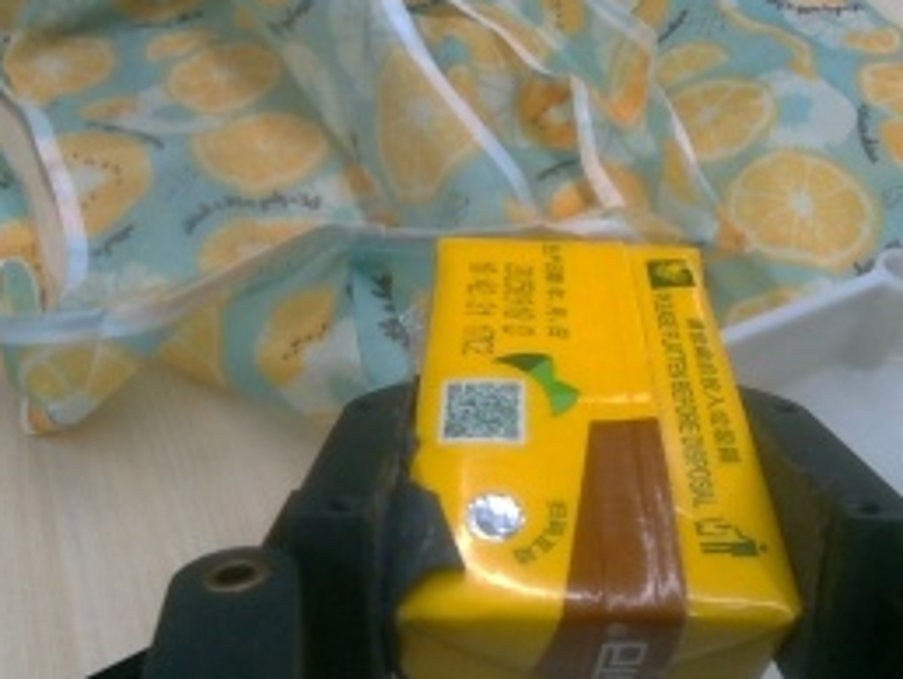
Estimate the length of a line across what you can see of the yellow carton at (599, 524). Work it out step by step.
True span: about 3.4 cm
Edges: (449, 524), (775, 524)
Span in pixels = 775 - 449 = 326 px
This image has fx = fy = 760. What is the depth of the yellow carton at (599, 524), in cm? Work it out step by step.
Depth = focal length * true span / span in pixels = 760 * 3.4 / 326 = 7.9 cm
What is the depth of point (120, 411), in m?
0.22
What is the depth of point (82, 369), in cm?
18.5
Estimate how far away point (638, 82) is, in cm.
28.6
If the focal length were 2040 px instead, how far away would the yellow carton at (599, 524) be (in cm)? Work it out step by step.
Depth = focal length * true span / span in pixels = 2040 * 3.4 / 326 = 21.3 cm
